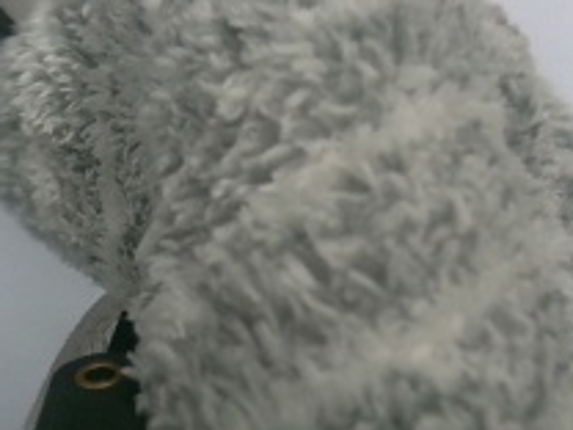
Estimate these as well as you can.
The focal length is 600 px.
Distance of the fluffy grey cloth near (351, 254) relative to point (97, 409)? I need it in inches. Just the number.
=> 1.6
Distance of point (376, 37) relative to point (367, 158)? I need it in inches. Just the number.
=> 0.7
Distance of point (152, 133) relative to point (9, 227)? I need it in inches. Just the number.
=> 8.1
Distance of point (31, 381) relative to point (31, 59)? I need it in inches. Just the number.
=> 6.4
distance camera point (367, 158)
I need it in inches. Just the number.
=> 2.6
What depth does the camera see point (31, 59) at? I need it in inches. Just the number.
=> 3.7
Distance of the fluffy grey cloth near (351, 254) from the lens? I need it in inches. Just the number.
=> 2.4
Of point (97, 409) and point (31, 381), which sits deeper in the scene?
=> point (31, 381)
